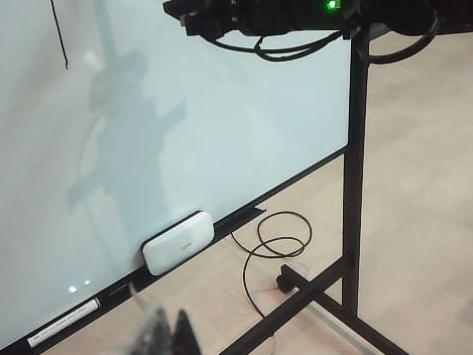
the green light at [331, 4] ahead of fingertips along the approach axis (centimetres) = 32.0
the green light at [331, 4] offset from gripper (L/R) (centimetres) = right: 10.2
